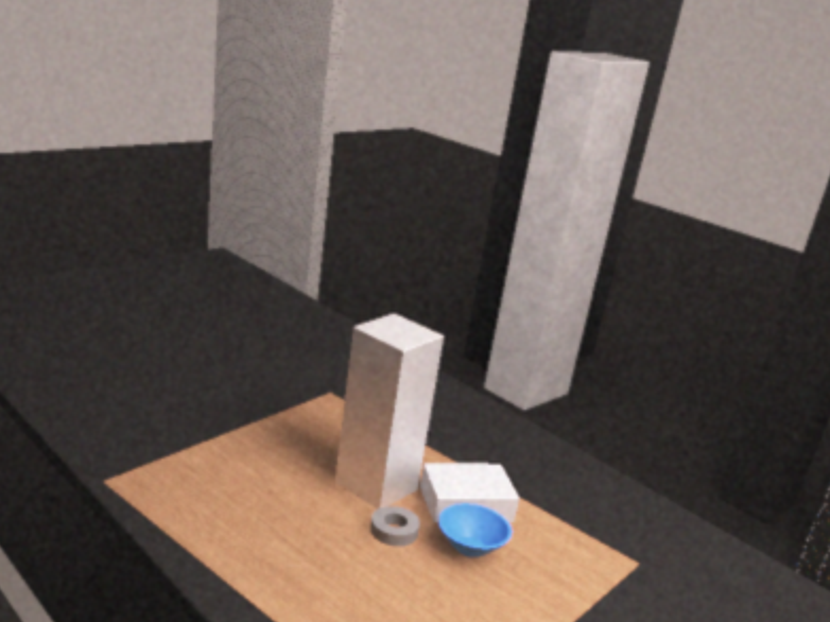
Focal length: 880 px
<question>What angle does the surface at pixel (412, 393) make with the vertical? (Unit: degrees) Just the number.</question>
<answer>0</answer>
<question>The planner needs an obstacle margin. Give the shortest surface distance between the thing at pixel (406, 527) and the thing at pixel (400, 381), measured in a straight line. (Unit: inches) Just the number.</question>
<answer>0.6</answer>
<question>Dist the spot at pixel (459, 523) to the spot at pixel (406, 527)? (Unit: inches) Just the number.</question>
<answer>3.0</answer>
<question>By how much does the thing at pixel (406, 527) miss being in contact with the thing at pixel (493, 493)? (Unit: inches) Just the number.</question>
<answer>1.2</answer>
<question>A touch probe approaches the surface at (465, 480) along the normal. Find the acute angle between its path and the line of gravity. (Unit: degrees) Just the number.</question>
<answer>0</answer>
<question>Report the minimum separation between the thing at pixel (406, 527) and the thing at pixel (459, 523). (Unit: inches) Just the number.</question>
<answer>1.2</answer>
